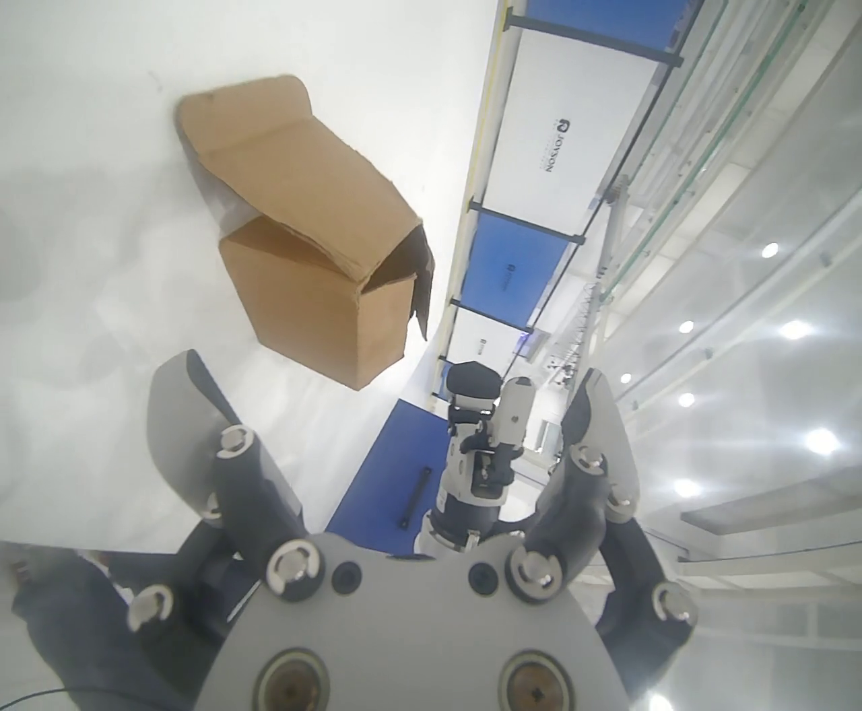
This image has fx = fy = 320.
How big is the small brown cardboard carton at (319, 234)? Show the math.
True size ≈ 16.6 cm
Edges: (269, 78), (367, 383)
Apparent size = √((367 - 269)² + (383 - 78)²) = 320 px
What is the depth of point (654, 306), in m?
5.387
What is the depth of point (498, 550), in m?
0.064
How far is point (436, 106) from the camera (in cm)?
32.7
